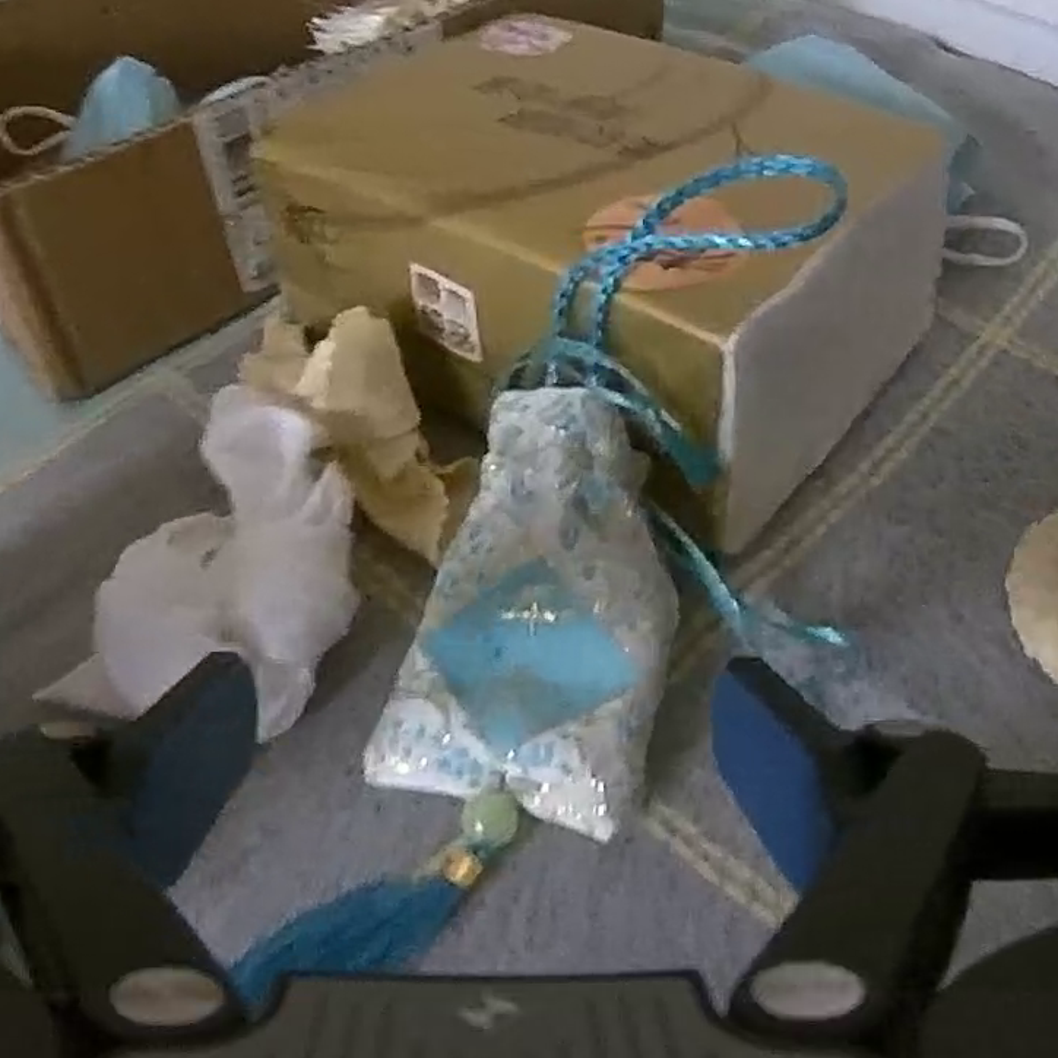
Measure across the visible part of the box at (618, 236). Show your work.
Real size ≈ 14.5 cm
Opposite edges: (331, 94), (892, 372)
Size in the image = sqrt((892 - 331)^2 + (372 - 94)^2) = 626 px
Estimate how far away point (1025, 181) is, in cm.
30.2
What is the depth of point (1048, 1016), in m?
0.052
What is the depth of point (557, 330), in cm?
19.4
